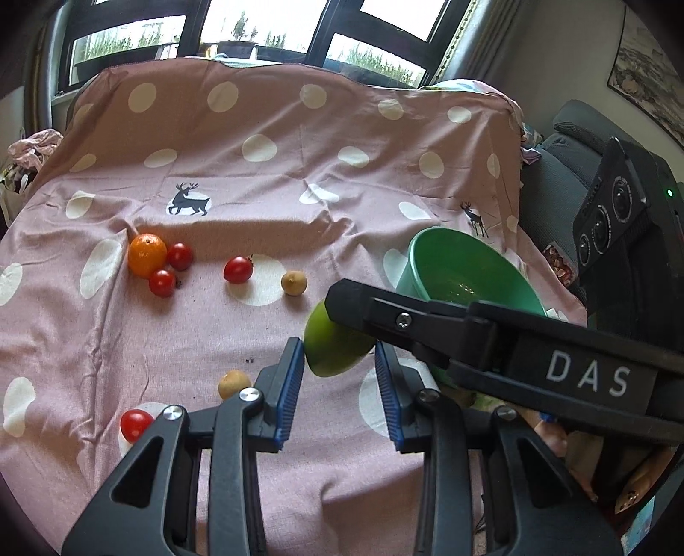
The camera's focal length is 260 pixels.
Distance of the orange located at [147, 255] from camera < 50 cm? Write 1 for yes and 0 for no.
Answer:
1
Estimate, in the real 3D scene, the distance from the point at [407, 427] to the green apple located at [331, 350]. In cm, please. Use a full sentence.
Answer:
Going straight from the point at [407, 427] to the green apple located at [331, 350] covers 4.8 cm.
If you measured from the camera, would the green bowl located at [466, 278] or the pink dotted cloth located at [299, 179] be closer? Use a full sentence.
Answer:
Between the green bowl located at [466, 278] and the pink dotted cloth located at [299, 179], the lens is nearest to the green bowl.
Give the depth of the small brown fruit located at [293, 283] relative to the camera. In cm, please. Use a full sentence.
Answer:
The range from the camera to the small brown fruit located at [293, 283] is 25.1 cm.
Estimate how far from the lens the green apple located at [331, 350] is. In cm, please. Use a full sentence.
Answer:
Relative to the camera, the green apple located at [331, 350] sits at a depth of 10.8 cm.
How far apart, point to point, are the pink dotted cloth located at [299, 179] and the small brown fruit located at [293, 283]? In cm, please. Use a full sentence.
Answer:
Measured in 3D, the distance from the pink dotted cloth located at [299, 179] to the small brown fruit located at [293, 283] is 24.9 cm.
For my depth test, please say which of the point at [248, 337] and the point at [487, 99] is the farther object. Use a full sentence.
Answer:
Comparing the point at [487, 99] and the point at [248, 337], the more distant object is the point at [487, 99].
